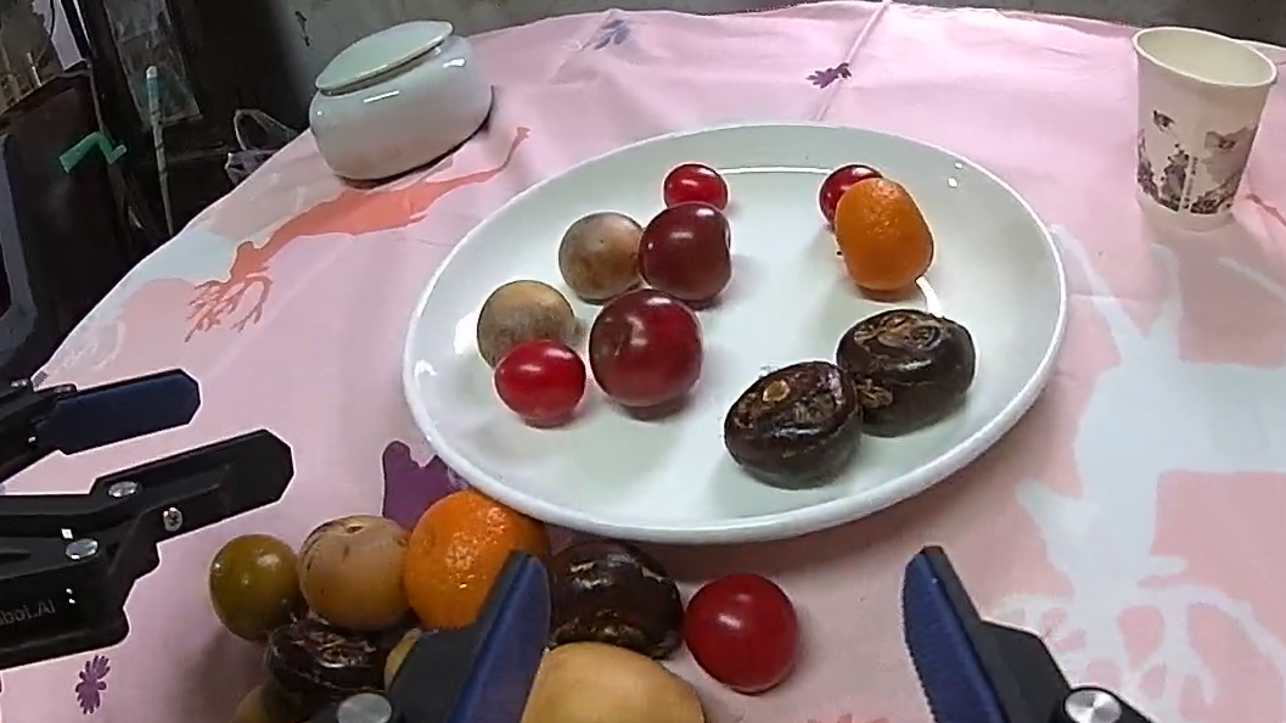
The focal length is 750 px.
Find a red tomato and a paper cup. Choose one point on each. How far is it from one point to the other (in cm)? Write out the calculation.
Red tomato: at (742, 626), depth ~ 18.6 cm
Paper cup: at (1202, 88), depth ~ 25.5 cm
Gap in the image plane ~ 27.2 cm
Depth gap = 25.5 - 18.6 = 6.9 cm
Distance = sqrt(gap in the image plane**2 + depth gap**2) = sqrt(27.2**2 + 6.9**2) = 28.1 cm
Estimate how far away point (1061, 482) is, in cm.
22.6
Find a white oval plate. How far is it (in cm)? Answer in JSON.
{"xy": [628, 478], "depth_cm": 24.7}
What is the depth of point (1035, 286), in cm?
26.3
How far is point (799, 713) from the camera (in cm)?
18.8
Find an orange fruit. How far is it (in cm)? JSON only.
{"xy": [466, 538], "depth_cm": 19.9}
